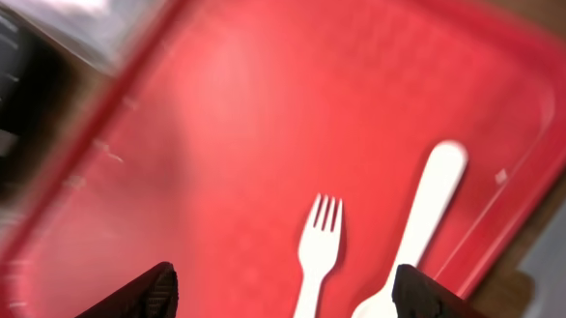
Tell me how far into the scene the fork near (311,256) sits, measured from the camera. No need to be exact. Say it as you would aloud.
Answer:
Two hundred eight millimetres.
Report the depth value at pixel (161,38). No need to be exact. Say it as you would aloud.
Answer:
Two hundred fifty-eight millimetres.
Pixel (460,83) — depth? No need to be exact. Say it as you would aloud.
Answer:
Two hundred nine millimetres.
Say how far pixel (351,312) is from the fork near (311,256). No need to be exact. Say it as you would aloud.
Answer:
Forty-five millimetres.
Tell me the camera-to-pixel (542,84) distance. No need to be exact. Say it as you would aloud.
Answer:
One hundred ninety-seven millimetres.
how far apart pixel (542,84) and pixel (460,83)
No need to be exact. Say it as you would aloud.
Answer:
Forty-seven millimetres.
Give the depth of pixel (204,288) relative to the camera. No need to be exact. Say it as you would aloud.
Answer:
Two hundred twenty-eight millimetres.
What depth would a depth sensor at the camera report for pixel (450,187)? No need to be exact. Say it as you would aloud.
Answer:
One hundred ninety-five millimetres.
